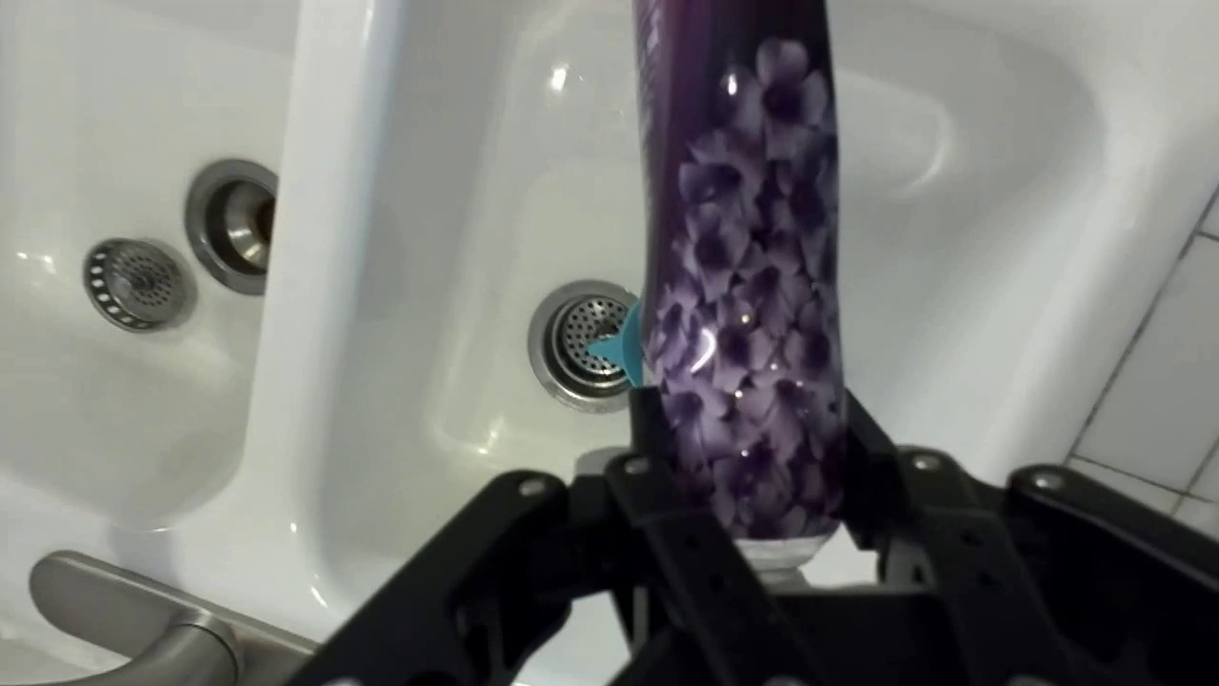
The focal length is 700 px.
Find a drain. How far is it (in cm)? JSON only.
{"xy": [228, 228], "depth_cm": 59.3}
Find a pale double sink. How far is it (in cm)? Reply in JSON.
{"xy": [475, 238], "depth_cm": 54.9}
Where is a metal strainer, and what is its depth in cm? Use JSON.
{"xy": [139, 287], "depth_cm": 59.4}
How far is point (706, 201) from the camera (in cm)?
14.3
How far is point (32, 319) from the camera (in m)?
0.607
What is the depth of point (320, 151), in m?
0.389
